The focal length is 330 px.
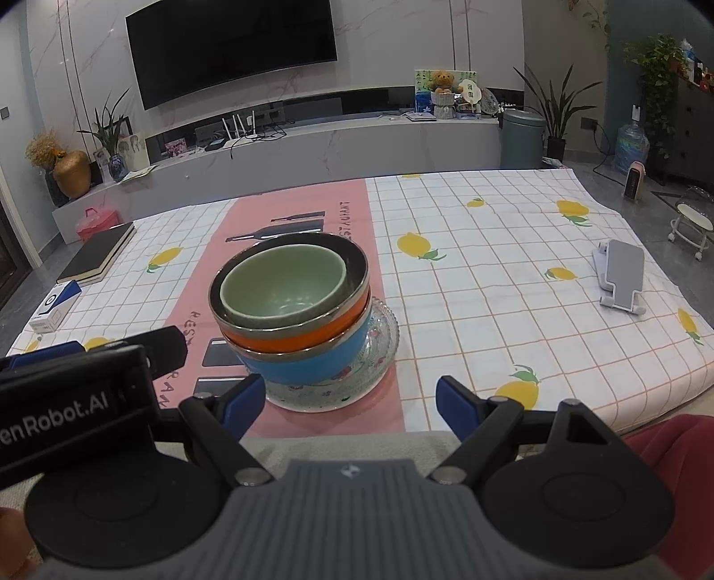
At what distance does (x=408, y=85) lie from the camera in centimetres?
162.3

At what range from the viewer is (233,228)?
0.583 m

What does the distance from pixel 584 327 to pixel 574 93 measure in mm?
2008

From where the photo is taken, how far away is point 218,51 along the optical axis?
52.70 inches

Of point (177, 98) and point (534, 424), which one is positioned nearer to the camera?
point (534, 424)

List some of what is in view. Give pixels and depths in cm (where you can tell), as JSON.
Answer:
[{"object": "glass plate", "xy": [384, 348]}, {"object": "tablecloth", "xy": [446, 290], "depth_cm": 39.2}]

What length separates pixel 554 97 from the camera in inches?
57.77

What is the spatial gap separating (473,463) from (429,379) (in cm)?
24.6

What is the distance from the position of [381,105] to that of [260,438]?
77.38 inches

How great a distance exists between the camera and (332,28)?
1319 mm

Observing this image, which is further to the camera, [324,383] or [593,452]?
[324,383]

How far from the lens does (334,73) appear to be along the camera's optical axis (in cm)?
156.7

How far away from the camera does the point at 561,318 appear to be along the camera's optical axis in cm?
33.2

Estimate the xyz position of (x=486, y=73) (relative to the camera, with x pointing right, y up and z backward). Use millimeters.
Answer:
(796, 1354, -1536)

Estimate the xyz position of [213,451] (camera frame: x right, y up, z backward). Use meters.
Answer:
(-0.030, -0.033, -0.064)

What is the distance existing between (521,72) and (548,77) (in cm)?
18.6

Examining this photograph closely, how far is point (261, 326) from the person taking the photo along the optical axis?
0.215 metres

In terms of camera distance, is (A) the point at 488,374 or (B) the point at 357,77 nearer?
(A) the point at 488,374
